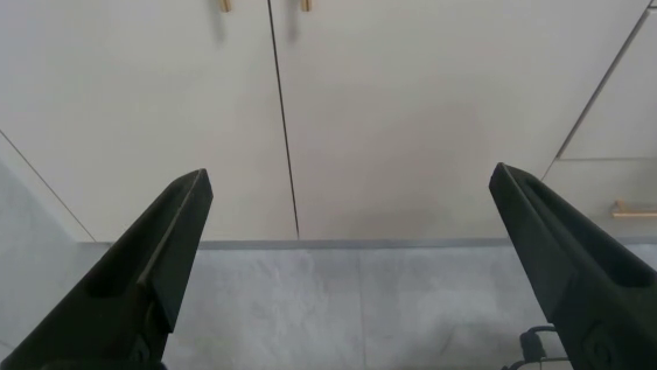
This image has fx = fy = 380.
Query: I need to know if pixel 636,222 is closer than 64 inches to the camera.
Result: Yes
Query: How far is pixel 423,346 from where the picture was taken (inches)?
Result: Close to 26.8 inches.
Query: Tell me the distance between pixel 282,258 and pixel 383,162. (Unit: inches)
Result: Somewhere around 13.7 inches.
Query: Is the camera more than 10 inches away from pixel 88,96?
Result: Yes
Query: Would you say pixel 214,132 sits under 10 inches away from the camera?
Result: No
